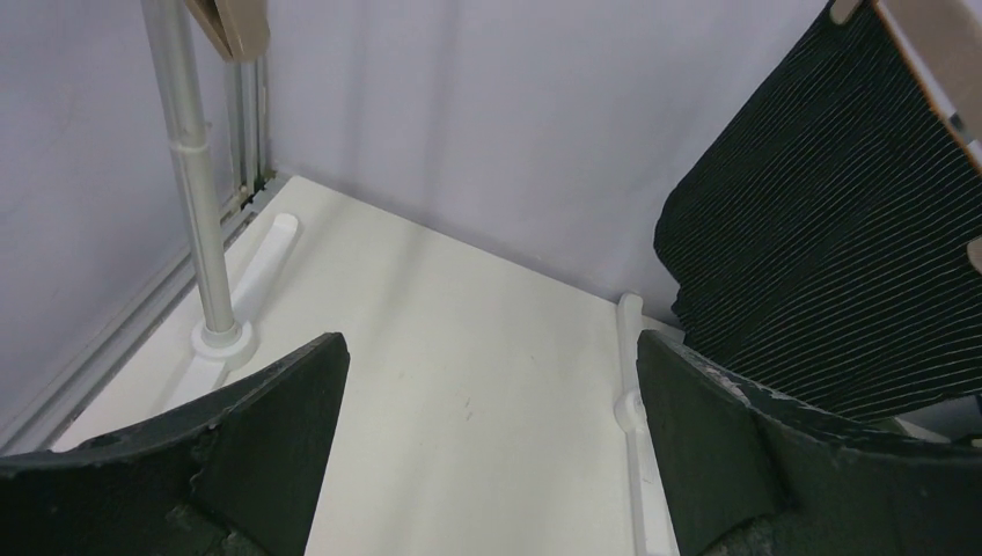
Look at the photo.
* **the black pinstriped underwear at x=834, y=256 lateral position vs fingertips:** 231 millimeters right
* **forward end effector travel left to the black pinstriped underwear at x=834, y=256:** 144 millimeters
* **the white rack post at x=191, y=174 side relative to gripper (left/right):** Left
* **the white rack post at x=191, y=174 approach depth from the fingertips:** 192 millimeters
